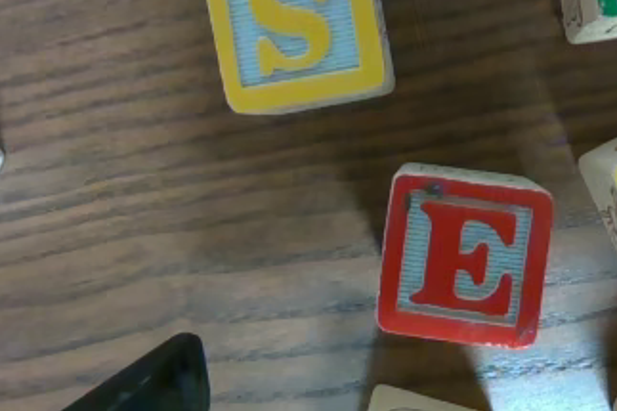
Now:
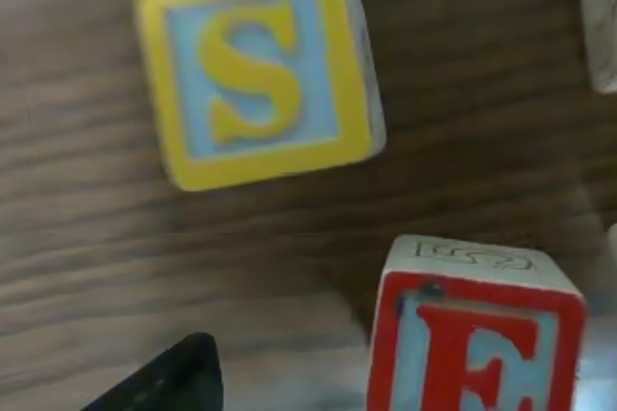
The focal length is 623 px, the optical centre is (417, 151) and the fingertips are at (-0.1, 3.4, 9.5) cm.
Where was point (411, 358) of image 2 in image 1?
[416, 244]
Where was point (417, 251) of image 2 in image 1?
[421, 168]
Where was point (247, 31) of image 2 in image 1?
out of view
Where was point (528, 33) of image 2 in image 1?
out of view
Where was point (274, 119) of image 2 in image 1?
[308, 56]
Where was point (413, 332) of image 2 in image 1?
[418, 223]
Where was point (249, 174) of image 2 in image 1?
[289, 100]
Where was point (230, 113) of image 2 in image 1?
[273, 50]
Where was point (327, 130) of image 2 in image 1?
[351, 64]
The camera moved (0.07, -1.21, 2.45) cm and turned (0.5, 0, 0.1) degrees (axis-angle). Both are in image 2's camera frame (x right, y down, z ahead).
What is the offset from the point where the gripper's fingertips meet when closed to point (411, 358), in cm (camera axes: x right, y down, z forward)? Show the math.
In image 1: (416, 244)
Lens distortion: small
With the camera's turn undone = (416, 244) rotated by (-0.5, 0, -0.1) degrees = (416, 250)
Disparity in y = 250 - 358 = -108 px
Pixels from centre = 250 - 151 = 99 px
Depth = (focal length × move down - pixels from centre × move ahead) / disparity = (623 × (-1.21) - 99 × 2.45) / (-108) = (-753.83 - 242.55) / (-108) = -996.38 / (-108) = 9.2 cm
Right of the camera = (x - centre x) × depth / focal length = (411 - 417) × 9.2 / 623 = -0.1 cm
Down from the camera = (y - centre y) × depth / focal length = (358 - 151) × 9.2 / 623 = 3.1 cm
From the fingertips = (right, down, depth) - fingertips = (-0.1, 3.1, 9.2) - (-0.1, 3.4, 9.5) = (0.0, -0.3, -0.3) cm
Between the fingers? yes
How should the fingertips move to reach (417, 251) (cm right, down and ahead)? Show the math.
In image 1: (421, 168)
Lens distortion: small
With the camera's turn undone = (421, 168) rotated by (-0.5, 0, -0.1) degrees = (421, 173)
Disparity in y = 173 - 251 = -78 px
Pixels from centre = 173 - 151 = 22 px
Depth = (focal length × move down - pixels from centre × move ahead) / disparity = (623 × (-1.21) - 22 × 2.45) / (-78) = (-753.83 - 53.9) / (-78) = -807.73 / (-78) = 10.4 cm
Right of the camera = (x - centre x) × depth / focal length = (417 - 417) × 10.4 / 623 = 0.0 cm
Down from the camera = (y - centre y) × depth / focal length = (251 - 151) × 10.4 / 623 = 1.7 cm
From the fingertips = (right, down, depth) - fingertips = (0.0, 1.7, 10.4) - (-0.1, 3.4, 9.5) = (0.1, -1.7, 0.9) cm
Between the fingers? no
